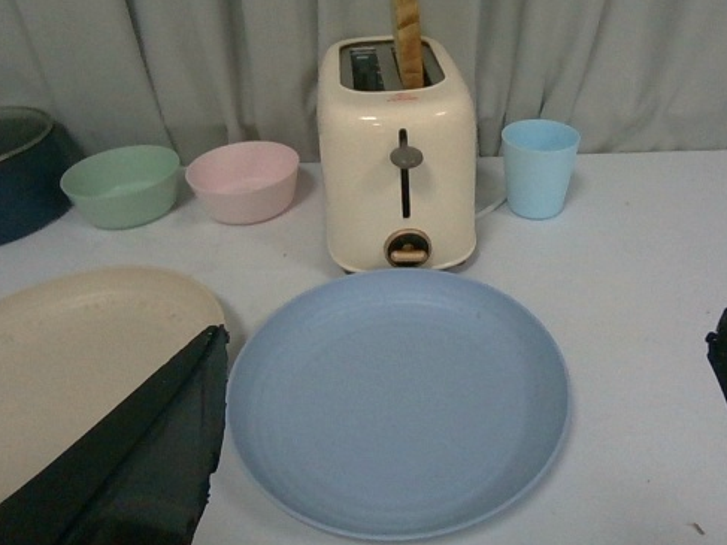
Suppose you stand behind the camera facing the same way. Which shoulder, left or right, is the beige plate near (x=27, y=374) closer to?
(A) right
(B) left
B
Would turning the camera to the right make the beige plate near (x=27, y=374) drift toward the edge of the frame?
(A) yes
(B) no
A
